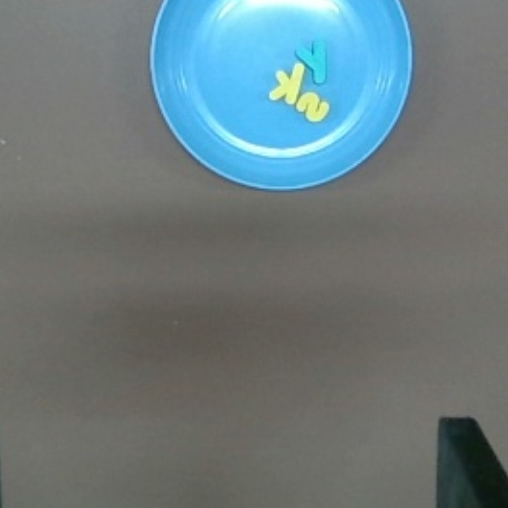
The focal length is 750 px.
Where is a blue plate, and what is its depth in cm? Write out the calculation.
Position in the image: (281, 47)
Endpoints: (152, 58), (410, 58)
Span in the image = 410 − 152 = 258 px
True span ≈ 19.6 cm
Depth = focal length × true span / span in the image = 750 × 19.6 / 258 = 57.0 cm
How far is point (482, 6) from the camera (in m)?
0.59
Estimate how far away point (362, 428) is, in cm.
64.0
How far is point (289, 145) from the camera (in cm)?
59.1
